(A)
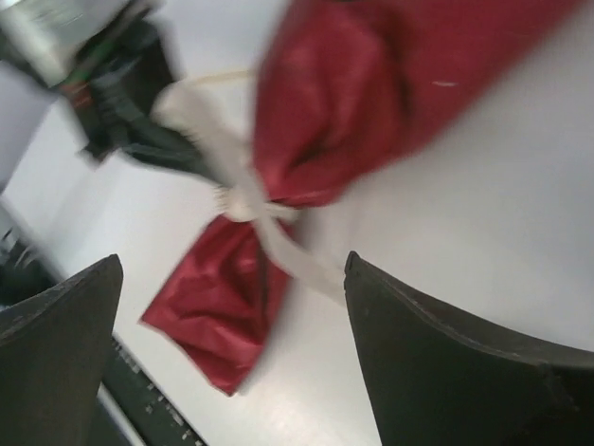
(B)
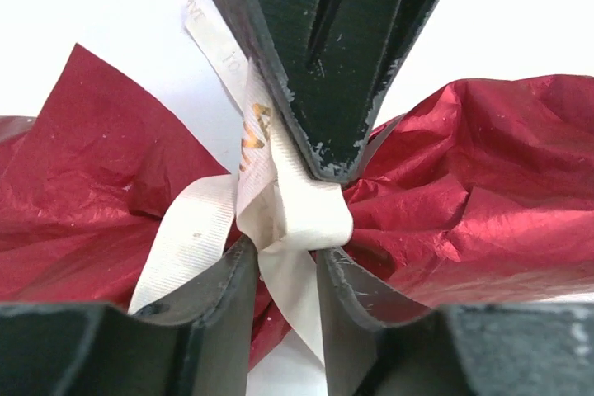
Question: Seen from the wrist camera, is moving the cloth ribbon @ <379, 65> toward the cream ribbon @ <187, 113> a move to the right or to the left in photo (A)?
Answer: left

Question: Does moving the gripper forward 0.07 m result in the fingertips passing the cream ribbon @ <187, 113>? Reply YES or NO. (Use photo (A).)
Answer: NO

